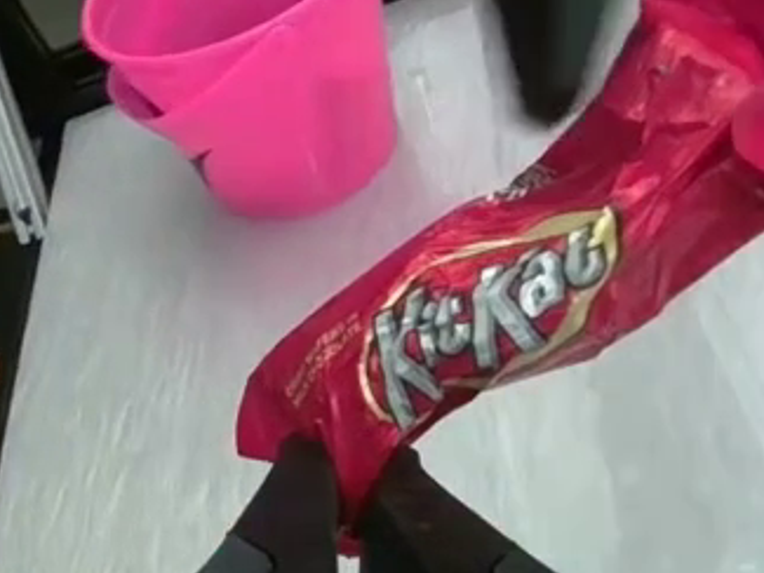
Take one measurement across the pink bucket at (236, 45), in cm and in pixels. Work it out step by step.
True span ≈ 13.3 cm
Opposite edges: (109, 66), (389, 66)
Span in pixels = 389 - 109 = 280 px
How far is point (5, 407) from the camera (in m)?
0.403
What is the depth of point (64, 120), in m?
0.543
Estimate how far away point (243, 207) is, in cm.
41.2
